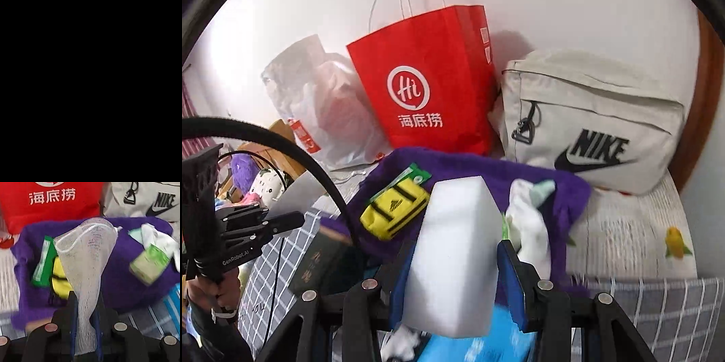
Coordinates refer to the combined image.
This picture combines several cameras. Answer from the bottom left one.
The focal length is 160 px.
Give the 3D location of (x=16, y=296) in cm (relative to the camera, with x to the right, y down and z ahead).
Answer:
(-12.8, 4.5, 26.0)

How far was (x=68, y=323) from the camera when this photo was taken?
86 millimetres

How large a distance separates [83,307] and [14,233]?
1.015ft

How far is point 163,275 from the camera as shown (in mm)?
310

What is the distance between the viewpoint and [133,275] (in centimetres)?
30.6

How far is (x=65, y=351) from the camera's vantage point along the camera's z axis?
68 mm

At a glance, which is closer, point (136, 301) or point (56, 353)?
point (56, 353)

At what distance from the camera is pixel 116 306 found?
0.234 meters

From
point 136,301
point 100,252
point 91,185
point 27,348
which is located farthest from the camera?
point 91,185

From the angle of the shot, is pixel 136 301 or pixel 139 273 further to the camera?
pixel 139 273

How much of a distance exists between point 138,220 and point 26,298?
32.0 cm

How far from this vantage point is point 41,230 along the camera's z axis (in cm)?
32.5

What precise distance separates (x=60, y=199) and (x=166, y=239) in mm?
239

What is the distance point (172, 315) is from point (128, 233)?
22.0 centimetres

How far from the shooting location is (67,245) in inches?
4.96

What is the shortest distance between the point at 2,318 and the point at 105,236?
20.2cm

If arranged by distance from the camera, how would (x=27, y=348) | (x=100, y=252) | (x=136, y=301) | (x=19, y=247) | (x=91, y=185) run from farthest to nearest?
(x=91, y=185), (x=19, y=247), (x=136, y=301), (x=100, y=252), (x=27, y=348)

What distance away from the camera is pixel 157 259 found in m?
0.297

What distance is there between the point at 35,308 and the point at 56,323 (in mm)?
132

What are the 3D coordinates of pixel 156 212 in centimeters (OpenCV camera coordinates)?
(18.3, -15.7, 39.5)

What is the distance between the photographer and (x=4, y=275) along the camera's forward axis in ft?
0.925

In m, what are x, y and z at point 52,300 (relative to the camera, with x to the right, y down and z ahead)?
(-0.059, 0.045, 0.247)
